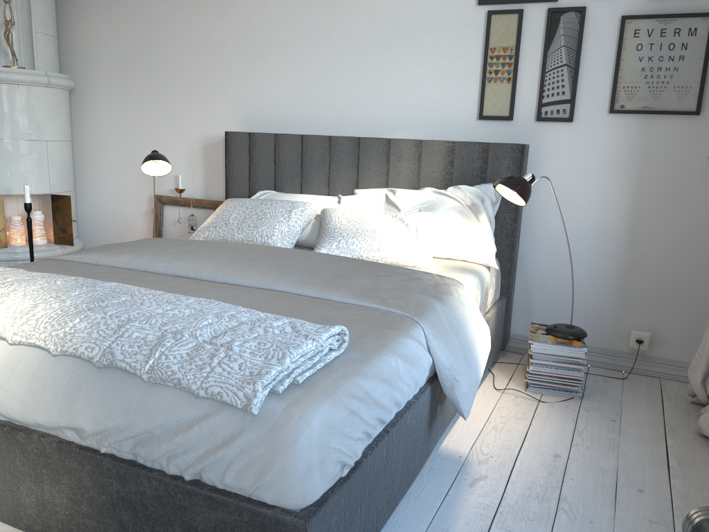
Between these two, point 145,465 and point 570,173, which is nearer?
point 145,465

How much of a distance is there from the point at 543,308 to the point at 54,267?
87.7 inches

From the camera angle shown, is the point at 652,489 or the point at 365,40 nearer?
the point at 652,489

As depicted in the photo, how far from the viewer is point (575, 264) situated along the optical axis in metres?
2.99

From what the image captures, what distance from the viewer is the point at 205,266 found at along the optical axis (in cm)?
214

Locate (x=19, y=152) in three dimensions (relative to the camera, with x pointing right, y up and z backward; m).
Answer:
(-1.96, 0.73, -3.58)

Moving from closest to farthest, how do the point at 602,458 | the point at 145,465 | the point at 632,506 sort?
1. the point at 145,465
2. the point at 632,506
3. the point at 602,458

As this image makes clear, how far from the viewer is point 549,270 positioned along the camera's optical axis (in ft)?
10.0

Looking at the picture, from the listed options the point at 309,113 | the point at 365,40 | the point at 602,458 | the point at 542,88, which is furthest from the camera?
the point at 309,113

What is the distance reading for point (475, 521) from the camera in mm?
1742

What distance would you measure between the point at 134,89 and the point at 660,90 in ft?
9.88

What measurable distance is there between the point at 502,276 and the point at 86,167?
2.91 m

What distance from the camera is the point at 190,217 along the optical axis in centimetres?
384

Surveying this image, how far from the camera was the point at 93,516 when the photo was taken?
1.44 m

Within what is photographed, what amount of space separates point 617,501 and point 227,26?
311cm

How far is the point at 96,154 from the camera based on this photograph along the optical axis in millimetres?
4127

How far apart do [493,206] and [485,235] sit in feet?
0.64

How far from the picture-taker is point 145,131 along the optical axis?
392 centimetres

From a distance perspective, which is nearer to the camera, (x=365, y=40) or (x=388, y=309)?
(x=388, y=309)

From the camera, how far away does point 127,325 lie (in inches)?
56.6

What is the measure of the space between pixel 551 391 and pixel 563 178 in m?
1.02

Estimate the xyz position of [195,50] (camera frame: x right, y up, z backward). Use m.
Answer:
(-0.95, 1.35, -3.65)

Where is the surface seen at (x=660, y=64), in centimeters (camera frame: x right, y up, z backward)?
(133, 93, -268)
